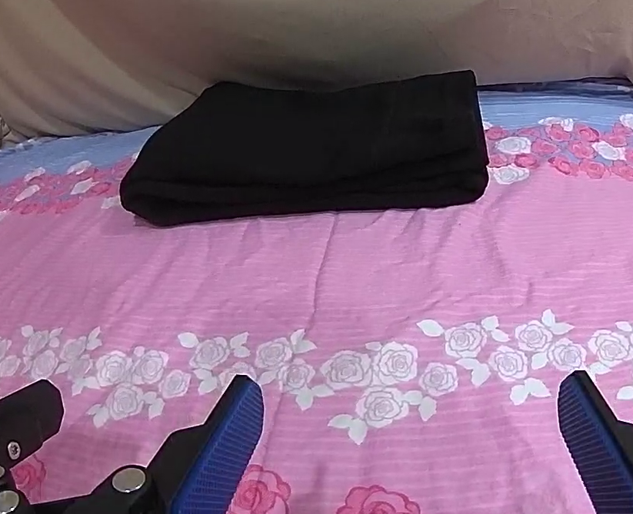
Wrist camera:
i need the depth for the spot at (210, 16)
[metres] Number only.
0.439
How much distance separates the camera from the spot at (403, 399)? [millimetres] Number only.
220
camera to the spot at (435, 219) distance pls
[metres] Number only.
0.343
